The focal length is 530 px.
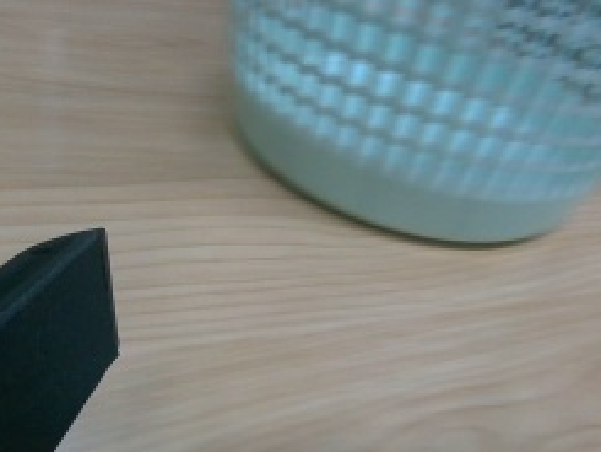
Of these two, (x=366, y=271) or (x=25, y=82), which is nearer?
(x=366, y=271)

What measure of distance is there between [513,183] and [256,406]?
4.84 inches

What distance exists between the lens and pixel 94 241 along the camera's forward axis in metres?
0.08

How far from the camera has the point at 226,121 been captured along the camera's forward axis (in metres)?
0.26

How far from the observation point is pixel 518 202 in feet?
0.67

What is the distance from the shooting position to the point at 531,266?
216mm

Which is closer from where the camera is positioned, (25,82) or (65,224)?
(65,224)

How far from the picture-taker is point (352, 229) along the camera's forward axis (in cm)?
21.4

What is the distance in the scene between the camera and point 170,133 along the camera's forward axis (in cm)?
24.4

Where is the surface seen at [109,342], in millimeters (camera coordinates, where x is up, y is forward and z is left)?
(-19, 89, 32)

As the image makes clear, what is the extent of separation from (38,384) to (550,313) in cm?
18.0

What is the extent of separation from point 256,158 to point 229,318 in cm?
9.5

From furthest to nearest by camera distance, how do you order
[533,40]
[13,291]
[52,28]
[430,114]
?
1. [52,28]
2. [430,114]
3. [533,40]
4. [13,291]

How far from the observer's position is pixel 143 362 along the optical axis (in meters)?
0.15

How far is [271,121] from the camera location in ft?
0.70

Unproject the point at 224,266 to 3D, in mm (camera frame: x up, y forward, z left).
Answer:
(-14, 184, 26)

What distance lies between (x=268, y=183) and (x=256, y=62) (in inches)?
1.96
